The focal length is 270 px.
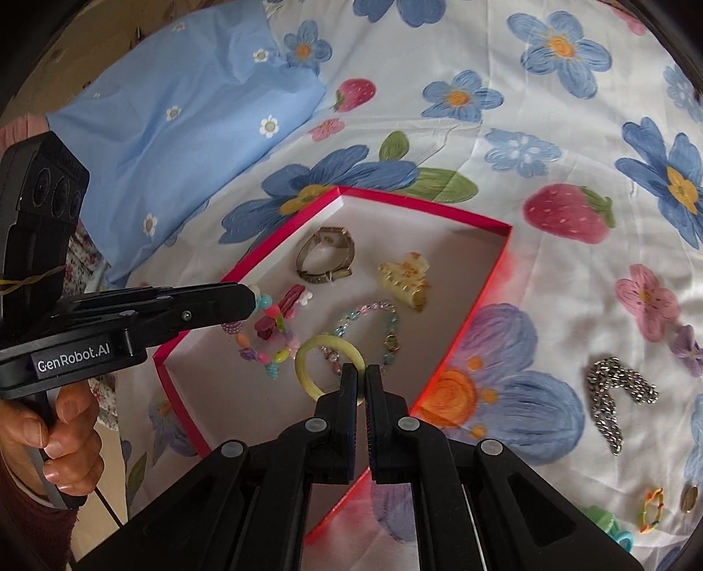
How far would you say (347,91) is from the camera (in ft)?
1.549

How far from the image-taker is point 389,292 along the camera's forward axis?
21.2 centimetres

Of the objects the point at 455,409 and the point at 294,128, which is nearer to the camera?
the point at 455,409

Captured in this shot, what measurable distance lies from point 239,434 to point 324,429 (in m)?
0.136

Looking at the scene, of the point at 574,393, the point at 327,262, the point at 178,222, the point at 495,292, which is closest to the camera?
the point at 574,393

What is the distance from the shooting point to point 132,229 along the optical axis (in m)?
0.410

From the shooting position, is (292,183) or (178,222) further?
(178,222)

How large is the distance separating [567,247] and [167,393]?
14.90 inches

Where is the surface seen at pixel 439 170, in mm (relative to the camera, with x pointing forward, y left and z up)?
(314, -109, 172)

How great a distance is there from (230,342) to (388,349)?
14.6cm

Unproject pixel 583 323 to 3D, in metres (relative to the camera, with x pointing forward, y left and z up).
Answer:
(0.149, -0.169, -0.017)

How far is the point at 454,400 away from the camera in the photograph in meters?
0.151

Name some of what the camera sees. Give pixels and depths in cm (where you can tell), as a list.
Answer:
- translucent bead bracelet (373,326)
- sparkly silver chain (604,379)
- flowered sheet (549,153): 25.7 cm
- pale yellow ring bangle (307,369)
- whole string (264,340)

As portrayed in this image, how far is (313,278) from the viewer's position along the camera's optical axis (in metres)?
0.244

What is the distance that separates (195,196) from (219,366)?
15.73 inches

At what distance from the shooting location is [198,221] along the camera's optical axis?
416 mm

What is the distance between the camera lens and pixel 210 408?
18.9cm

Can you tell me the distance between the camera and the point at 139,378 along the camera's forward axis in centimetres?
26.6
